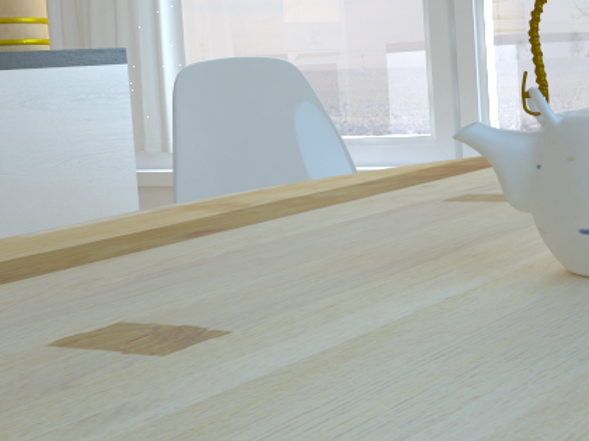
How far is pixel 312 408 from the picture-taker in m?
0.55

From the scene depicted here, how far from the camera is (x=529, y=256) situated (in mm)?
907

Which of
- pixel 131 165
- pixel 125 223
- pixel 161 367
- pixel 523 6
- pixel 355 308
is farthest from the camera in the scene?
pixel 523 6

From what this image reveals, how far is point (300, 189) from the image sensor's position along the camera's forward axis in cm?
152

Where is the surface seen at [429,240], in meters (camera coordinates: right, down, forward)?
(0.11, 0.02, 1.03)

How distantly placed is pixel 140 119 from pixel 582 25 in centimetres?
155

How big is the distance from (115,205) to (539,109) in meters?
2.29

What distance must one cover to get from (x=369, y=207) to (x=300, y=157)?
0.92 metres

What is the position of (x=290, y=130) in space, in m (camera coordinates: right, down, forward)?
(-0.01, -0.16, 2.19)

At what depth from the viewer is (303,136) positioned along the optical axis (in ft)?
7.22

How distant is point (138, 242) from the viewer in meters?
1.14

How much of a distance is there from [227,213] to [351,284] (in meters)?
0.49

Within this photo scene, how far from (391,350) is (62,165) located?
2.31 meters

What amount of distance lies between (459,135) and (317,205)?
54cm

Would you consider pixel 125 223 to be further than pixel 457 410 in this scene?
Yes

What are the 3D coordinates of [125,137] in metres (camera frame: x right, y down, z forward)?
(-0.41, -0.20, 3.04)

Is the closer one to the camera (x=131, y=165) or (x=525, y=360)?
(x=525, y=360)

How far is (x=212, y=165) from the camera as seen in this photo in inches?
82.3

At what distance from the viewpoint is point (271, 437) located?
0.51 metres

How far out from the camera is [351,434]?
0.51 metres

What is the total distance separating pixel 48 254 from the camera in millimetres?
1112

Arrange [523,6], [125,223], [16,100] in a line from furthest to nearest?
[523,6], [16,100], [125,223]

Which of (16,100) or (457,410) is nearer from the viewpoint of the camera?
(457,410)
